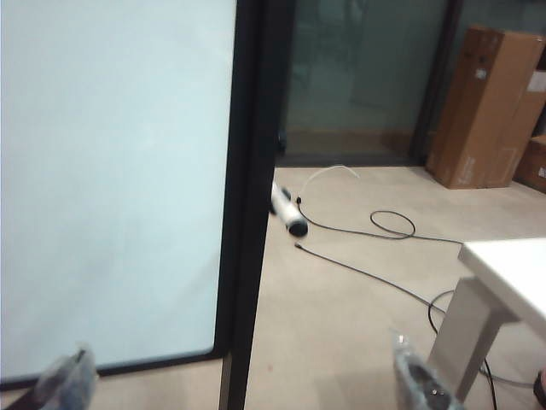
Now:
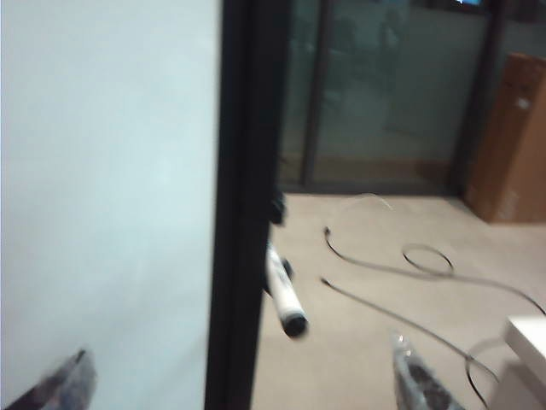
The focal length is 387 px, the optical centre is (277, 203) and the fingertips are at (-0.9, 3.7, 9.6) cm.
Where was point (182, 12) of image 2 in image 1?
out of view
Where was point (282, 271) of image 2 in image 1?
[283, 195]
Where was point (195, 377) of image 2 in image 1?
[209, 293]
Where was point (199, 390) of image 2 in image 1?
[211, 305]
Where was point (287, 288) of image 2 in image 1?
[289, 205]
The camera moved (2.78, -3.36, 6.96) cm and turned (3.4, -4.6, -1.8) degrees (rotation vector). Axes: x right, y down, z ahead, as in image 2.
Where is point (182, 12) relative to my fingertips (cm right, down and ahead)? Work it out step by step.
Match in image 1: out of view, so can't triangulate
Estimated depth ≈ 19.8 cm
Right of the camera = (x - centre x) * depth / focal length = (182 - 277) * 19.8 / 387 = -4.9 cm
Down from the camera = (y - centre y) * depth / focal length = (12 - 203) * 19.8 / 387 = -9.8 cm
Offset = (right, down, depth) - fingertips = (-4.9, -9.8, 19.8) - (-0.9, 3.7, 9.6) = (-4.0, -13.5, 10.2) cm
Would closing now pinch that exact spot? no
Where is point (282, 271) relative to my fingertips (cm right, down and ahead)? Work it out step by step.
Match in image 1: (283, 195)
Lens distortion: small
Without the rotation = (283, 195) rotated by (-3.4, 4.6, 1.8) degrees = (314, 219)
Shift in y = 219 - 271 = -52 px
Pixels from centre = 219 - 203 = 16 px
Depth = (focal length * move down - pixels from centre * move ahead) / shift = (387 * (-3.36) - 16 * 6.96) / (-52) = (-1300.32 - 111.36) / (-52) = -1411.68 / (-52) = 27.1 cm
Right of the camera = (x - centre x) * depth / focal length = (282 - 277) * 27.1 / 387 = 0.4 cm
Down from the camera = (y - centre y) * depth / focal length = (271 - 203) * 27.1 / 387 = 4.8 cm
Offset = (right, down, depth) - fingertips = (0.4, 4.8, 27.1) - (-0.9, 3.7, 9.6) = (1.3, 1.1, 17.5) cm
Would closing now pinch that exact spot? no
